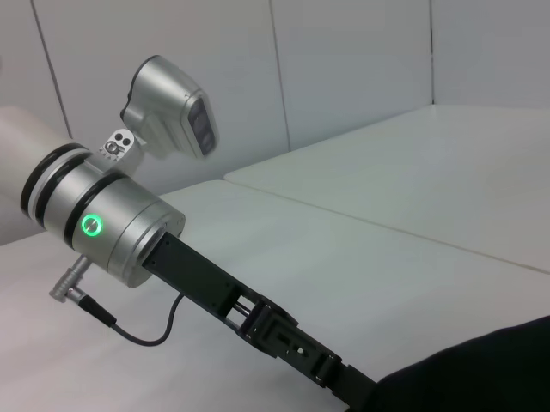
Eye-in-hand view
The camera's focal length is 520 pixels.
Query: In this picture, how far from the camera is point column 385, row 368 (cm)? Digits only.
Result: 37.7
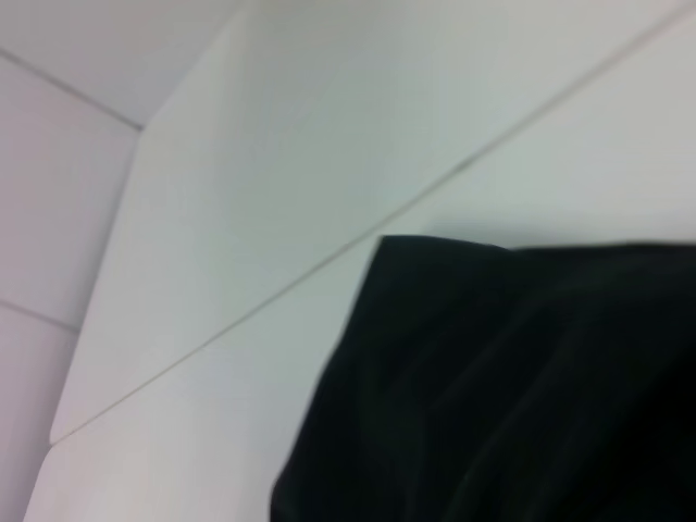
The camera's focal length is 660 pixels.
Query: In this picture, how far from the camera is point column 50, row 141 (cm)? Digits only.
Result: 107.3
